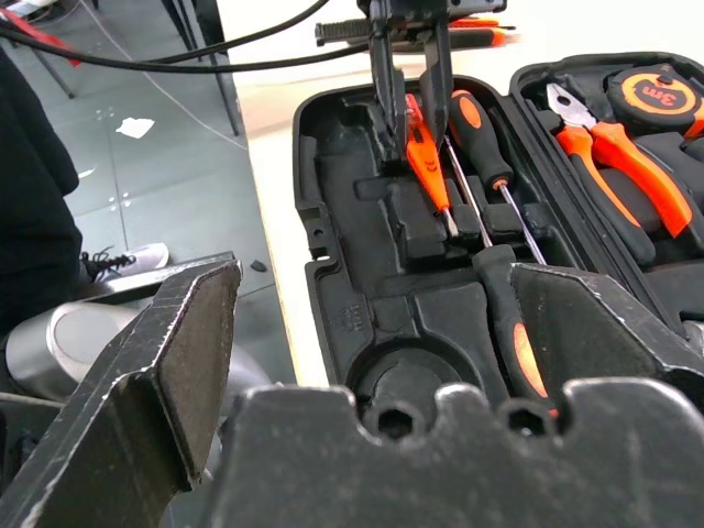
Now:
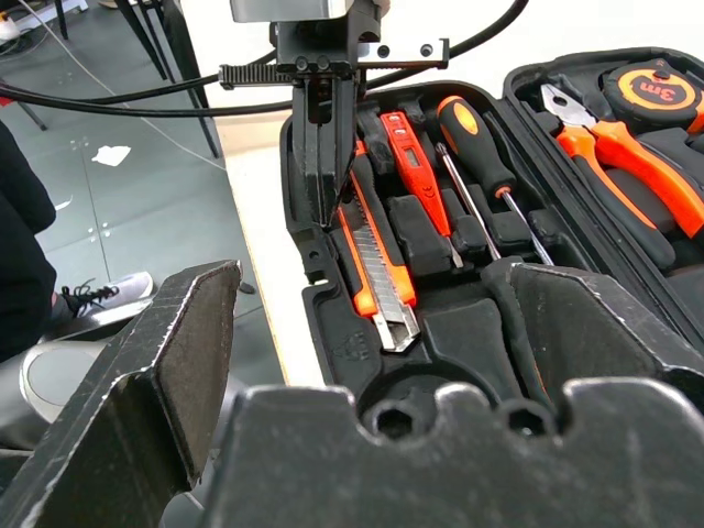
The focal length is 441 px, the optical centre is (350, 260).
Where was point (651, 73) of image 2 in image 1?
[655, 77]
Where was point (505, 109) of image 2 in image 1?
[509, 105]
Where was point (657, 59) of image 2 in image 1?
[662, 64]
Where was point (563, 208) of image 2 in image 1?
[555, 203]
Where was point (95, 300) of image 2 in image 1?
[112, 267]
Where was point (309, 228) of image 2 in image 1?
[316, 207]
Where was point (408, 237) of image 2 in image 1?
[407, 221]
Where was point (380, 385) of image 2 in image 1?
[371, 355]
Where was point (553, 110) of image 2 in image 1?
[556, 109]
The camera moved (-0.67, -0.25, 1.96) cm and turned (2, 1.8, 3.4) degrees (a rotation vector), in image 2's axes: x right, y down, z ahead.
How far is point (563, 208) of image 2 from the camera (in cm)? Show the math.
Same point in image 1: (555, 203)
Lens distortion: small
With the camera's turn undone = (555, 203) rotated by (-2, -1.8, -3.4) degrees = (534, 208)
Disparity in x = 534 - 563 = -29 px
Pixels from centre = 534 - 350 = 184 px
Depth = (focal length * move right - pixels from centre * move ahead) / disparity = (441 * (-0.67) - 184 * 1.96) / (-29) = (-295.47 - 360.64) / (-29) = -656.11 / (-29) = 22.6 cm
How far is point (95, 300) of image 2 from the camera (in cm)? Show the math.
Same point in image 1: (112, 267)
Lens distortion: small
With the camera's turn undone = (112, 267) rotated by (-2, -1.8, -3.4) degrees = (95, 297)
Disparity in y = 297 - 300 = -3 px, too small to triangulate
Depth: about 103.1 cm
